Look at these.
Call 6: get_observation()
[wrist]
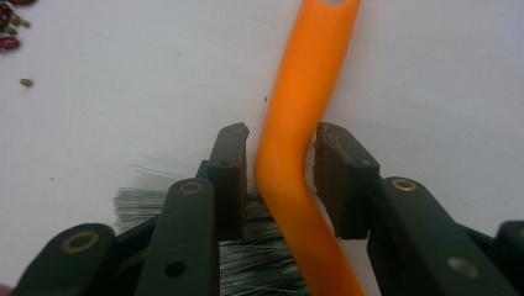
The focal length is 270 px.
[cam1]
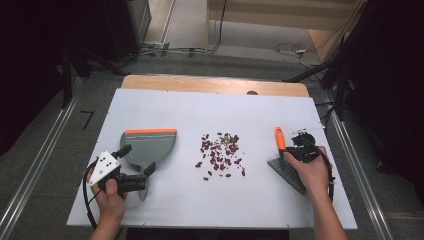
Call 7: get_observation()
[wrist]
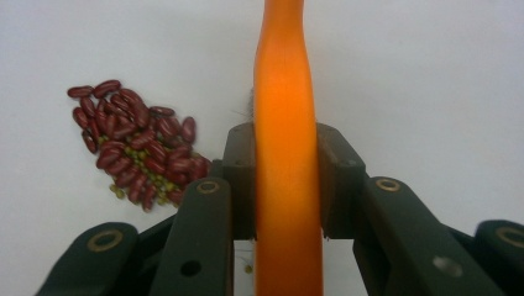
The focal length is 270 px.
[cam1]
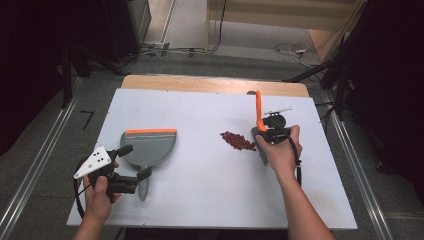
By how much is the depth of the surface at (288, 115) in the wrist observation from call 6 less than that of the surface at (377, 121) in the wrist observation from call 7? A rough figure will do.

3 inches.

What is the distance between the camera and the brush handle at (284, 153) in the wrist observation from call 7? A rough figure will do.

Roughly 3 inches.

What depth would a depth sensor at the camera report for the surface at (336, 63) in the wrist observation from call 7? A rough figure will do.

Roughly 7 inches.

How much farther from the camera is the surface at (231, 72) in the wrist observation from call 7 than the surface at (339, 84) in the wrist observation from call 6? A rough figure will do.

2 inches.

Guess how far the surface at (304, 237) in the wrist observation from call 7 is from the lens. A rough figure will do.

Roughly 3 inches.

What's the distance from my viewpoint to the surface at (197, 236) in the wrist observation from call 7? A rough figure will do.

Roughly 2 inches.

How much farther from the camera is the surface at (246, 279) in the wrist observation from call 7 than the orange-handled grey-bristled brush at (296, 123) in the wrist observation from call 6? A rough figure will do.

2 inches.

